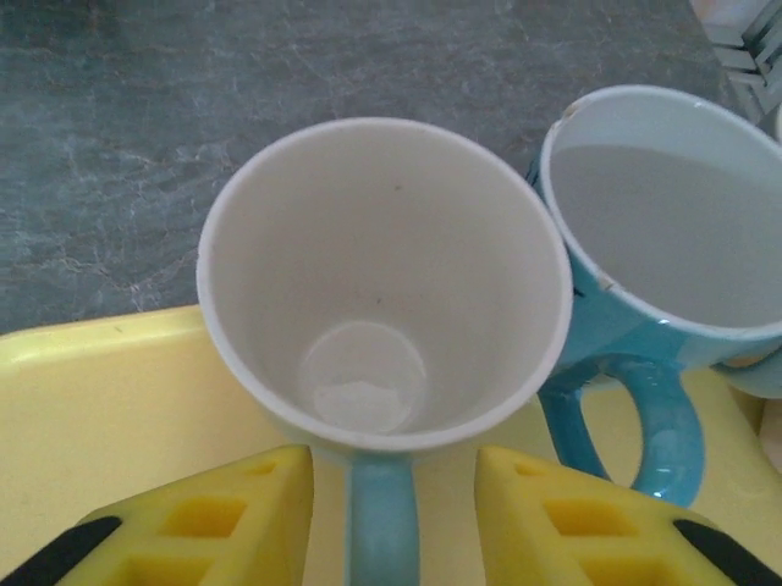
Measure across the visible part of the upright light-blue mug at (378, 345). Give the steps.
True size ≈ 7.2 cm
Edges: (265, 407), (561, 246)
Size in pixels = sqrt((561 - 265)^2 + (407 - 246)^2) = 337 px
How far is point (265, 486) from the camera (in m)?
0.072
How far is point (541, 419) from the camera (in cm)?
19.9
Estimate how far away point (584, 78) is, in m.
0.319
